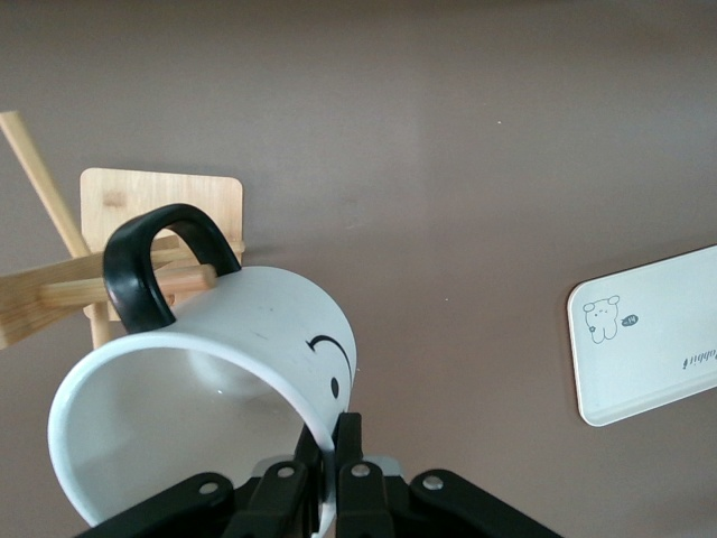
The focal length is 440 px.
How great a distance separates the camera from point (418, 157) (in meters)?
0.52

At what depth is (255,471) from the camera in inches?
5.13

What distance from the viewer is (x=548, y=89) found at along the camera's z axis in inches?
21.48

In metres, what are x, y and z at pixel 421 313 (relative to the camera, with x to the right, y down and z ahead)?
(0.076, 0.050, 0.552)

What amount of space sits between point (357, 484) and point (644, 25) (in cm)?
69.5

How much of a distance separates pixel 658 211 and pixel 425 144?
1.174 ft

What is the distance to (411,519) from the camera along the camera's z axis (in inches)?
4.19

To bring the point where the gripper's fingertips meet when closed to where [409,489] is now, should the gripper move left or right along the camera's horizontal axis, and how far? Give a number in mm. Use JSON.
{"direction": "right", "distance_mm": 22}

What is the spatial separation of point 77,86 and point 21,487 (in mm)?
439

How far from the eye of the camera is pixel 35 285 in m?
0.18

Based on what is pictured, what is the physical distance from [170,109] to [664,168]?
64.1cm

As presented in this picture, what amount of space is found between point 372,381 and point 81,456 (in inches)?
16.49

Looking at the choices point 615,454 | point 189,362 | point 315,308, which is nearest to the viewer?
point 315,308

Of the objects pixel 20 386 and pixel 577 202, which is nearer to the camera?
pixel 20 386

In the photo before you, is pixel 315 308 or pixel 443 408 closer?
pixel 315 308

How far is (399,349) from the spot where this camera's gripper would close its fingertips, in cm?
39.4

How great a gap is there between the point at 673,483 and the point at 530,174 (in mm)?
554

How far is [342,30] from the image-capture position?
0.48 meters

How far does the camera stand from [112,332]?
0.24 metres

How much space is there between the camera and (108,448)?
0.17m

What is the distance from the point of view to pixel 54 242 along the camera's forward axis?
1.487 feet

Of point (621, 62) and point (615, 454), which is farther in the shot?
point (615, 454)

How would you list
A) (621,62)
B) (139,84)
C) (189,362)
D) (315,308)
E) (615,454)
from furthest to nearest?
(615,454) > (621,62) > (139,84) > (189,362) > (315,308)

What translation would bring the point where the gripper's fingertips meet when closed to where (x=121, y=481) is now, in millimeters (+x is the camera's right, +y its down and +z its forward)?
(-82, 17, 1)

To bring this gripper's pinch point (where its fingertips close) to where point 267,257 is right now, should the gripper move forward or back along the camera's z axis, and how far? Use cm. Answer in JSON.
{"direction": "forward", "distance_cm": 33.8}

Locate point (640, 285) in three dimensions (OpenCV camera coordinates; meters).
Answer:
(0.397, 0.016, 0.615)

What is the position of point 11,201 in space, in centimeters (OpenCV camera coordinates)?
(-35.8, -7.4, 44.0)
